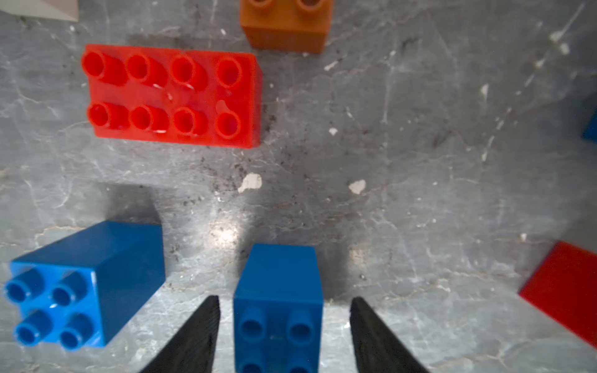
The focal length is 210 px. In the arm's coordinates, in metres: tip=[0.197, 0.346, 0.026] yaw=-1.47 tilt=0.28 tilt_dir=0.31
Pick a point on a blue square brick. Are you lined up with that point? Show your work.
Blue square brick: at (277, 291)
Going straight down, the gripper lands at: (288, 306)
Error right in the image ≈ -0.003 m
Error up in the image ≈ 0.018 m
Image right, in the arm's axes = (cos(yaw), sin(yaw)) = (cos(-1.47), sin(-1.47)) = (0.101, -0.995)
Image up, in the arm's axes = (-sin(yaw), cos(yaw)) = (0.995, 0.101)
Move = error right × image right + error up × image up = -0.003 × (0.101, -0.995) + 0.018 × (0.995, 0.101) = (0.018, 0.005) m
Target = tip + move = (0.197, 0.346) + (0.018, 0.005) = (0.215, 0.351) m
Distance to move = √(0.018² + 0.005²) = 0.019 m
Lined up (within 0.02 m)? 0.019 < 0.02, so yes
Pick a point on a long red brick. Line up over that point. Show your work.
Long red brick: at (171, 96)
Going straight down, the gripper lands at: (288, 306)
Error right in the image ≈ -0.047 m
Error up in the image ≈ 0.084 m
Image right, in the arm's axes = (cos(yaw), sin(yaw)) = (cos(-1.47), sin(-1.47)) = (0.101, -0.995)
Image up, in the arm's axes = (-sin(yaw), cos(yaw)) = (0.995, 0.101)
Move = error right × image right + error up × image up = -0.047 × (0.101, -0.995) + 0.084 × (0.995, 0.101) = (0.079, 0.055) m
Target = tip + move = (0.197, 0.346) + (0.079, 0.055) = (0.276, 0.401) m
Distance to move = √(0.079² + 0.055²) = 0.096 m
Lined up before moving (within 0.02 m)? 0.096 ≥ 0.02, so no
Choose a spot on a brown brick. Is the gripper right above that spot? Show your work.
Brown brick: at (286, 25)
Going straight down, the gripper lands at: (288, 306)
Error right in the image ≈ -0.001 m
Error up in the image ≈ 0.105 m
Image right, in the arm's axes = (cos(yaw), sin(yaw)) = (cos(-1.47), sin(-1.47)) = (0.101, -0.995)
Image up, in the arm's axes = (-sin(yaw), cos(yaw)) = (0.995, 0.101)
Move = error right × image right + error up × image up = -0.001 × (0.101, -0.995) + 0.105 × (0.995, 0.101) = (0.104, 0.012) m
Target = tip + move = (0.197, 0.346) + (0.104, 0.012) = (0.301, 0.358) m
Distance to move = √(0.104² + 0.012²) = 0.105 m
Lined up (within 0.02 m)? 0.105 ≥ 0.02, so no
